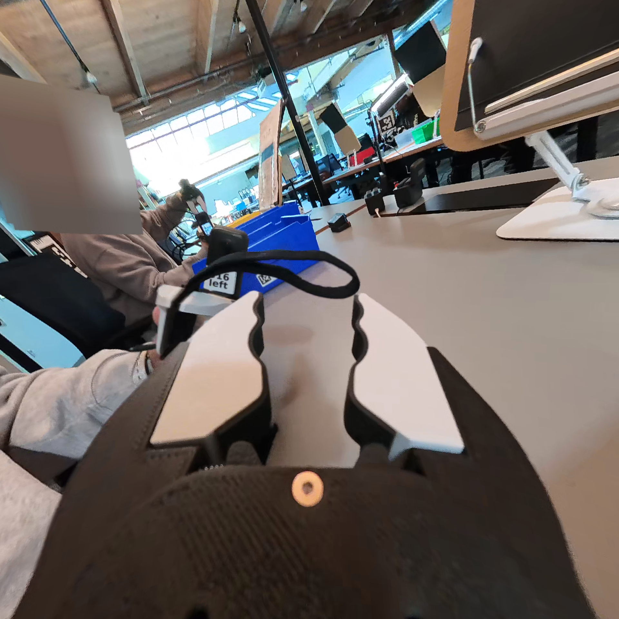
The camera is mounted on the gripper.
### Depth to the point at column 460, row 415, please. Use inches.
2.7 inches.

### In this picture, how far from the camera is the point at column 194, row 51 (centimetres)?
Around 449.9 centimetres.

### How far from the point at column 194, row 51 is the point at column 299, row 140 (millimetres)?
roughly 4946 millimetres

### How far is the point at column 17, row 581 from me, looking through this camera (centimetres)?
Approximately 19.8 centimetres.

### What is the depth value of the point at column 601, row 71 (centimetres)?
20.8 centimetres from the camera.

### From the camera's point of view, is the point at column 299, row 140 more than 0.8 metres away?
yep

